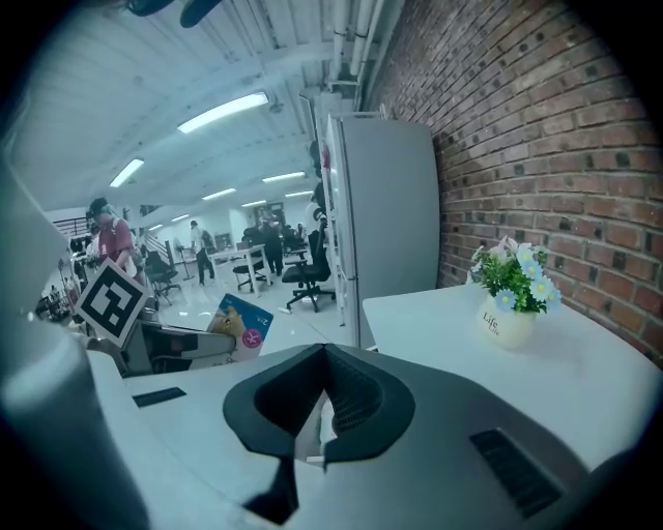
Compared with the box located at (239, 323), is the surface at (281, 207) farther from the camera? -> yes
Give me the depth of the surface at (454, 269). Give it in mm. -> 744 mm
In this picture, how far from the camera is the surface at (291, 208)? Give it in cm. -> 342 cm
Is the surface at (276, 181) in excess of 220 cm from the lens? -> yes
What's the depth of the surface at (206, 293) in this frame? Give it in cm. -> 265 cm
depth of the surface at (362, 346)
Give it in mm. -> 906 mm
